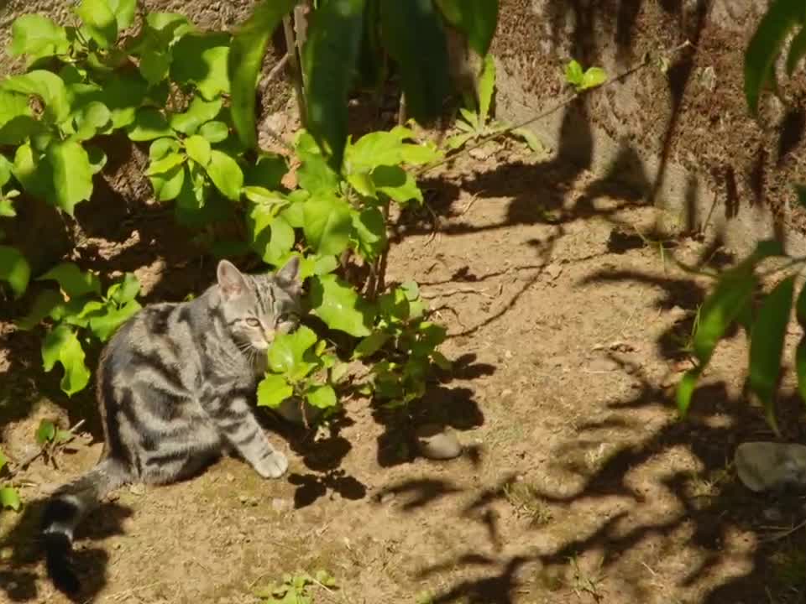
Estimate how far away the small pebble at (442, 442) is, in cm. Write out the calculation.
Edge pixels: (417, 444), (462, 444)
True size ~ 17.8 cm
Size in pixels = 462 - 417 = 45 px
Focal length ~ 1290 px
Depth = focal length * true size / size in pixels = 1290 * 17.8 / 45 = 510.3 cm
